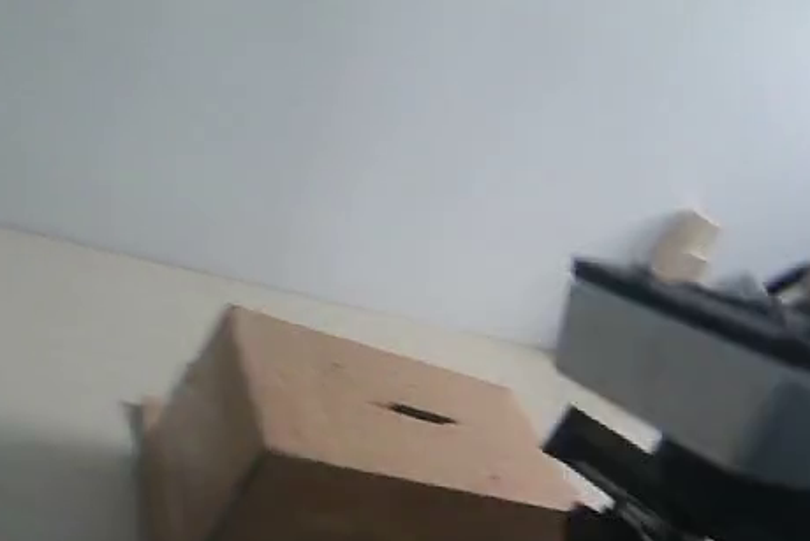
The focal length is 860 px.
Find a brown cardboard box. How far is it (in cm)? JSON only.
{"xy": [324, 474], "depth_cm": 38.1}
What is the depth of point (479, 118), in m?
0.797
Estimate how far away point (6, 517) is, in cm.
40.8
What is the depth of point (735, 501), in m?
0.231
